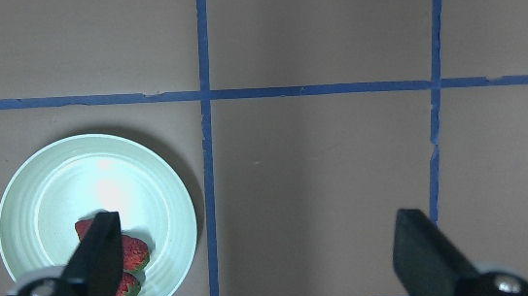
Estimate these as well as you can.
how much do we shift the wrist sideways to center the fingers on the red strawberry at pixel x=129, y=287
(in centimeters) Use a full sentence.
The side-to-side move that centers the gripper on the red strawberry at pixel x=129, y=287 is 11.3 centimeters left.
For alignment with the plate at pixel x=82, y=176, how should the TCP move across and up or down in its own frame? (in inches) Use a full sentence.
The in-plane displacement from the gripper axis to the plate at pixel x=82, y=176 amounts to 6.4 inches left and 3.5 inches down.
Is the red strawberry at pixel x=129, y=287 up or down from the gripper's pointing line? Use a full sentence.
To aim directly at the red strawberry at pixel x=129, y=287, the end effector must shift, in its own frame, down.
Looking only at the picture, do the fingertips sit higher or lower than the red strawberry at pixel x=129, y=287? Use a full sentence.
In the picture, the fingertips appear higher than the red strawberry at pixel x=129, y=287.
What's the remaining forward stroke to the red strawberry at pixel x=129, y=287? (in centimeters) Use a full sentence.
For the fingertips to be even with the red strawberry at pixel x=129, y=287, the arm must advance 26.0 centimeters.
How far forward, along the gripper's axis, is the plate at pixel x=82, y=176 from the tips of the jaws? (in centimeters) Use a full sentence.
The along-axis distance from the fingertips to the plate at pixel x=82, y=176 works out to 28.7 centimeters.
